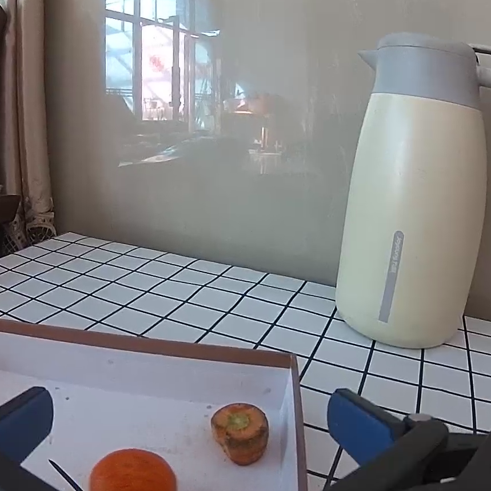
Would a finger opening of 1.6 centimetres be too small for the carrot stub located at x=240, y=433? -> yes
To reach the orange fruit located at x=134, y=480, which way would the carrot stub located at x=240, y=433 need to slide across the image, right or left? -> left
